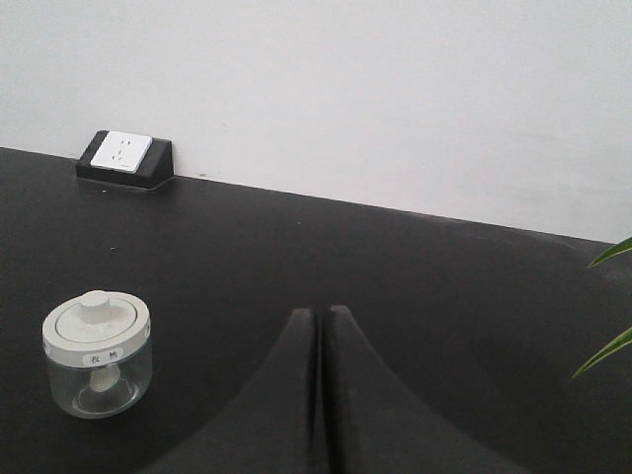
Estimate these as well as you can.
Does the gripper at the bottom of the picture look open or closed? It looks closed
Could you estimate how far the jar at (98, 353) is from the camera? 37.8 cm.
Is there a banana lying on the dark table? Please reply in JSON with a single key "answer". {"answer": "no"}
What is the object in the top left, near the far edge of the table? A black and white power socket box
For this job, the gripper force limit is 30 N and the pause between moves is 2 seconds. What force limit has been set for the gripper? 30 N
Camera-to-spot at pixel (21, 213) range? 74.5 cm.
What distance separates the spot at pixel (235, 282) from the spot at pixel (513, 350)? 34.1 cm.
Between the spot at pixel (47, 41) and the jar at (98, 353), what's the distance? 74.4 cm.
